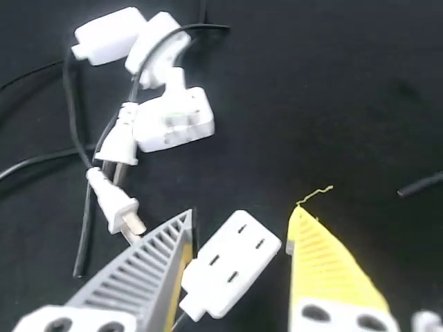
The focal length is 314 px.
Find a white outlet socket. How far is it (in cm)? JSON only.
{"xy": [231, 273], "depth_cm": 15.6}
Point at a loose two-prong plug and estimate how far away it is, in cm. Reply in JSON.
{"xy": [113, 207], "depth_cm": 17.2}
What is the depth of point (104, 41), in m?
0.227
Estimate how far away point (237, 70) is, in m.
0.240
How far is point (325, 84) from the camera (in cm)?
23.7
